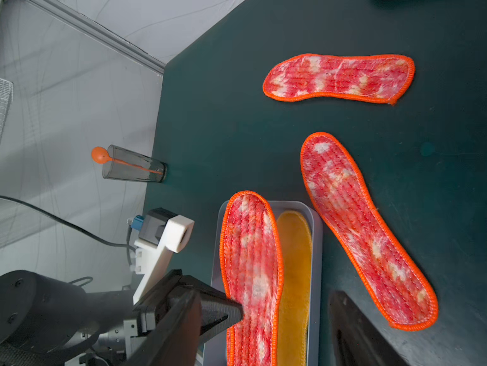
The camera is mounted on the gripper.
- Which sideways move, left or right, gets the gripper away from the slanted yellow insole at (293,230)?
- Left.
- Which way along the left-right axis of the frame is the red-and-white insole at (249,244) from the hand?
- Left.
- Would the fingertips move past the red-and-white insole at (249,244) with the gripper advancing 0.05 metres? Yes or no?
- No.
